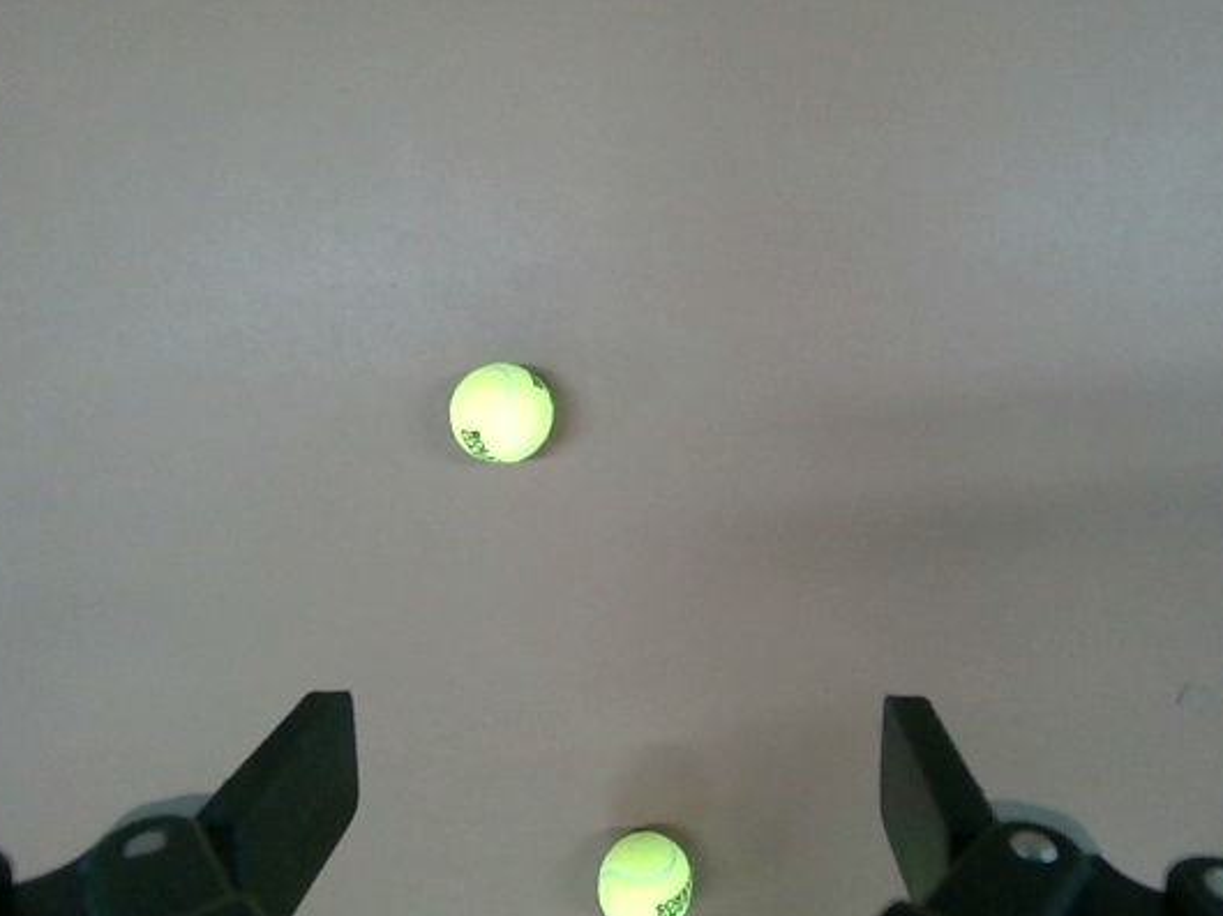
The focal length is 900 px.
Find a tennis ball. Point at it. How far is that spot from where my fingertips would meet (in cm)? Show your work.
Where the fingertips would meet: pixel (618, 747), depth: about 16.4 cm
Tennis ball: pixel (644, 871), depth: about 62.7 cm
Forward = object depth - fingertip depth = 62.7 - 16.4 = 46.3 cm
Right of the fingertips: about -1.0 cm
Down from the fingertips: about 26.4 cm
Total distance = sqrt(forward^2 + right^2 + down^2) = sqrt(46.3^2 + (-1.0)^2 + 26.4^2) = 53.3 cm
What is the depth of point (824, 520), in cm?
65.3
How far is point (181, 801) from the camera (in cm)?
62.6
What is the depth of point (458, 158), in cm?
62.4
